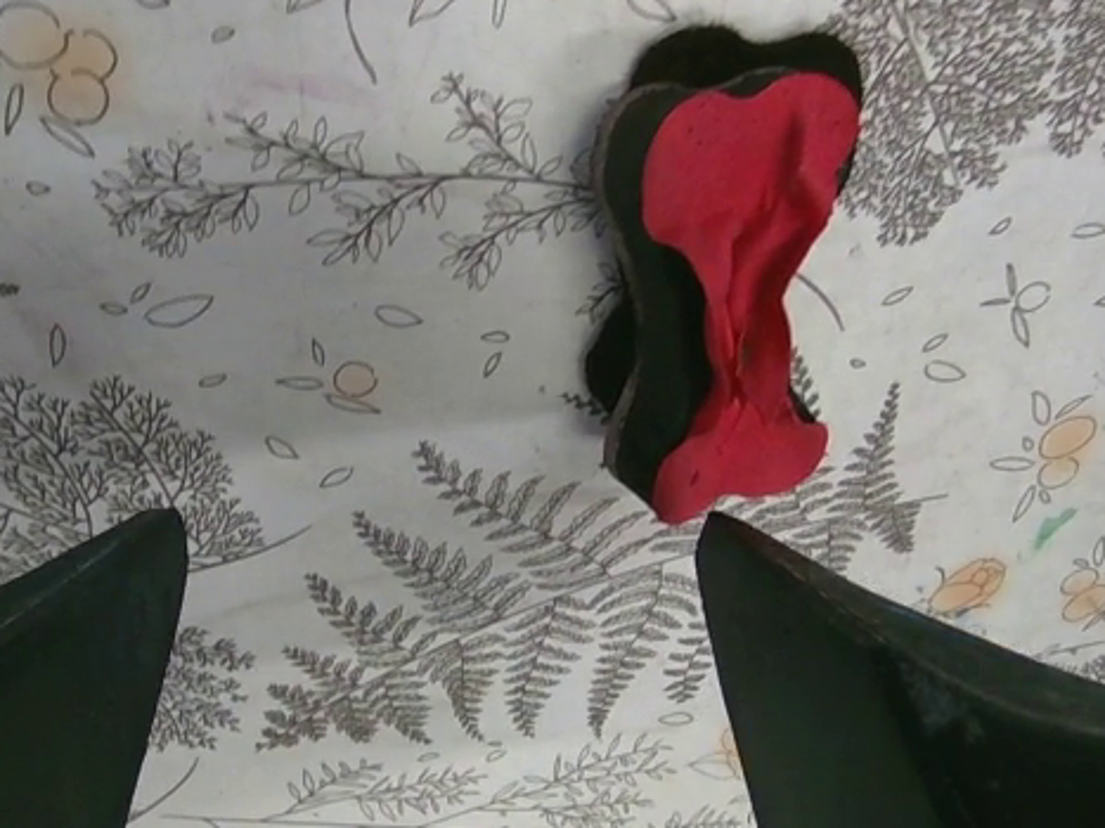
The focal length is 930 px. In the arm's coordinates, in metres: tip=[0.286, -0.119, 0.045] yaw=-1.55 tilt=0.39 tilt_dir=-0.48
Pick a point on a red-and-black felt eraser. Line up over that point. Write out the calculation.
Red-and-black felt eraser: at (727, 277)
Where the gripper would land: (413, 441)
Gap right in the image ≈ 0.043 m
Gap up in the image ≈ 0.041 m
Image right, in the arm's axes = (cos(yaw), sin(yaw)) = (cos(-1.55), sin(-1.55)) = (0.021, -1.000)
Image up, in the arm's axes = (-sin(yaw), cos(yaw)) = (1.000, 0.021)
Move = gap right × image right + gap up × image up = 0.043 × (0.021, -1.000) + 0.041 × (1.000, 0.021) = (0.042, -0.042) m
New position = tip + move = (0.286, -0.119) + (0.042, -0.042) = (0.328, -0.161) m
Length of the move = √(0.042² + (-0.042)²) = 0.059 m
Lined up before the move (within 0.02 m)? 0.059 ≥ 0.02, so no
